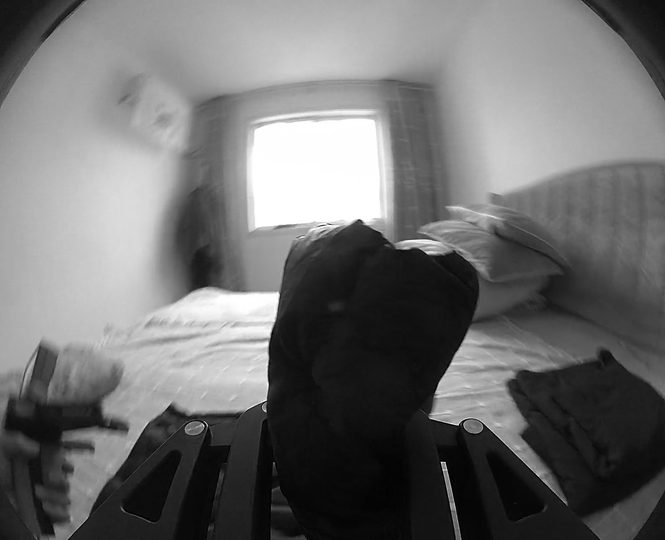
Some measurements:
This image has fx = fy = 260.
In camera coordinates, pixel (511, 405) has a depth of 0.36 m.
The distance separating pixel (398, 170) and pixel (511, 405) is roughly 2.62 m.
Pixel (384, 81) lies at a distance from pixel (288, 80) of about 1.14 m.
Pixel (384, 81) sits 2.27 m from the camera.
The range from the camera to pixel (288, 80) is 2.16 m.
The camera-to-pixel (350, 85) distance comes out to 2.29 m.
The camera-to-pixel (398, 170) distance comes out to 2.46 m.
